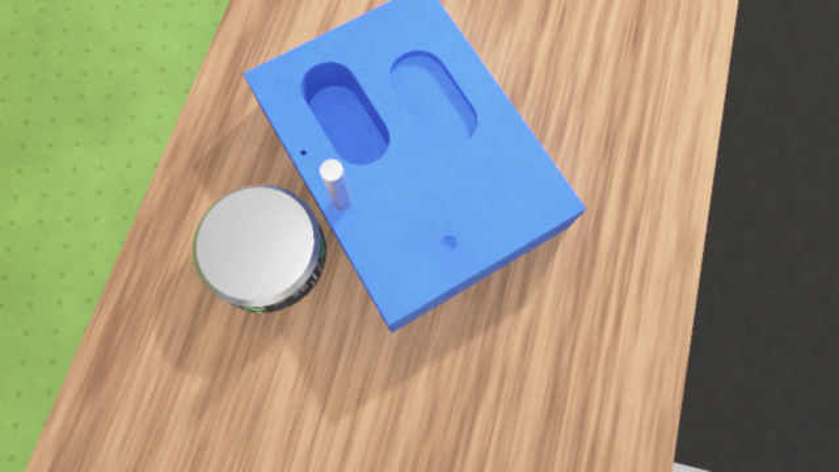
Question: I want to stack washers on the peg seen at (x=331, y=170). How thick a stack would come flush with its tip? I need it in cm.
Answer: 5.4

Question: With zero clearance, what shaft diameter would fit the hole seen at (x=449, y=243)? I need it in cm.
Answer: 1.0

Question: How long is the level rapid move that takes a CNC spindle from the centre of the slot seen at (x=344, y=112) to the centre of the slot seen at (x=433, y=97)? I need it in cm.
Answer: 6.2

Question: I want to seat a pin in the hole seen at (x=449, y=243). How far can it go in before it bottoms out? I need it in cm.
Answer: 0.3

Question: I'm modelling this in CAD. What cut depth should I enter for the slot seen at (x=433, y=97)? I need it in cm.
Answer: 0.7

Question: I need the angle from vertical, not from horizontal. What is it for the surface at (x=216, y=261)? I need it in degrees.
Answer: 90

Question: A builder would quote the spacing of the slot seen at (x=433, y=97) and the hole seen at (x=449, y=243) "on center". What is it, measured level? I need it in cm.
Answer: 10.6

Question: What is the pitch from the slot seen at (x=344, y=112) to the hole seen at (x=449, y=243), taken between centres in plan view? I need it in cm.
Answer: 11.7

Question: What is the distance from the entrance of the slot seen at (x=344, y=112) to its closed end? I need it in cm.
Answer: 3.3

